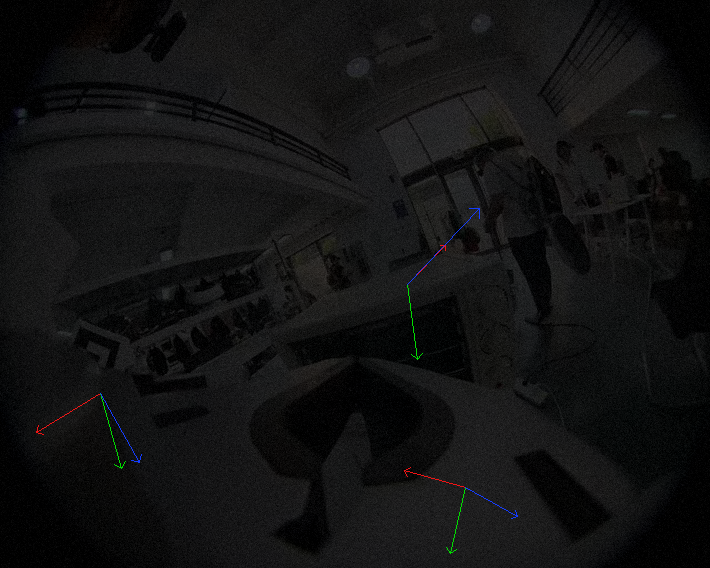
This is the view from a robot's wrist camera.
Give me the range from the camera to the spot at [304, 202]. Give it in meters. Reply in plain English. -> That's 2.91 metres.
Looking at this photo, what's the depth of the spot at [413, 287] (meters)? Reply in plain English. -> It's roughly 0.25 metres from the lens.
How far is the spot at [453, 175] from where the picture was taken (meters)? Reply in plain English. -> About 3.20 metres from the camera.
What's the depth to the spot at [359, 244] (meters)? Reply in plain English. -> Around 4.22 metres.
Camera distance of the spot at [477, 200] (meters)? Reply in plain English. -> Estimated at 3.12 metres.
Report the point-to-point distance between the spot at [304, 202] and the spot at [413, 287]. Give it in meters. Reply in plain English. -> 3.22 metres
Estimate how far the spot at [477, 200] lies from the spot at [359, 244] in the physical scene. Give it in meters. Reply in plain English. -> 2.99 metres or so.
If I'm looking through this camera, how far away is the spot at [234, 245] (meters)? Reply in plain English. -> About 3.46 metres from the camera.
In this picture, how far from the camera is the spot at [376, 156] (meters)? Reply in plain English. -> 3.63 metres.
